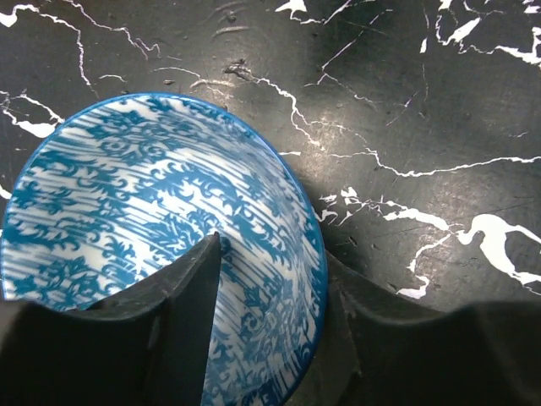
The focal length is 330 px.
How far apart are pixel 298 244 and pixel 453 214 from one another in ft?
0.242

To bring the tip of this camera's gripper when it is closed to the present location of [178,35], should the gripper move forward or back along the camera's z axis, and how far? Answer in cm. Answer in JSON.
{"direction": "forward", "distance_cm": 2.0}

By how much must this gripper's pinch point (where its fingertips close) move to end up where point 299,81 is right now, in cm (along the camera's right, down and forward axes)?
(1.8, -7.7, 0.5)

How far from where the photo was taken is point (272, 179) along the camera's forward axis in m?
0.110

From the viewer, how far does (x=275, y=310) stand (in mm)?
131

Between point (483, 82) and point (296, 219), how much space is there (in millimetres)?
103

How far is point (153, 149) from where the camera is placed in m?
0.127

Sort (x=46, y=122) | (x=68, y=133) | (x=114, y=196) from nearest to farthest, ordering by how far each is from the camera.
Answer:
(x=68, y=133)
(x=114, y=196)
(x=46, y=122)

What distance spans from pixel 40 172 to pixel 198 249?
0.062 metres

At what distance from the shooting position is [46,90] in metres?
0.189

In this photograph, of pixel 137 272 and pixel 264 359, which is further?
pixel 137 272

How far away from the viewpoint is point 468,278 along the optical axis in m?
0.136

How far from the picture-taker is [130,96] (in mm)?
103

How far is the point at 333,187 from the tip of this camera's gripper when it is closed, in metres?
0.043

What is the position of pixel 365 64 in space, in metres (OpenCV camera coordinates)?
(0.045, -0.063, 0.147)

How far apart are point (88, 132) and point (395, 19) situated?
0.443 ft

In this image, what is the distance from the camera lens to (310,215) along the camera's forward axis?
0.093 metres

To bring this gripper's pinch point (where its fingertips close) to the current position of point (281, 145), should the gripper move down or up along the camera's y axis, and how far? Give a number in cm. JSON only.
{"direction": "up", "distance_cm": 4.7}

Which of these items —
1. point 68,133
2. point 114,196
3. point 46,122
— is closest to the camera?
point 68,133

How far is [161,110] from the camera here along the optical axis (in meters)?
0.106

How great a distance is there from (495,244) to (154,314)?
13.5 cm

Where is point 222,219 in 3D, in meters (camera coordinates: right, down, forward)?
(-0.017, 0.006, 0.139)

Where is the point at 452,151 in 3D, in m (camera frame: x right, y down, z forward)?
(0.079, -0.023, 0.138)

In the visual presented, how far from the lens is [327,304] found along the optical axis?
3.04 inches

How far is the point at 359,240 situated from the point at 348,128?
5.0cm

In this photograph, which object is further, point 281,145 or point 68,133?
point 281,145

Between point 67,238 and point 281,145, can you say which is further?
point 281,145
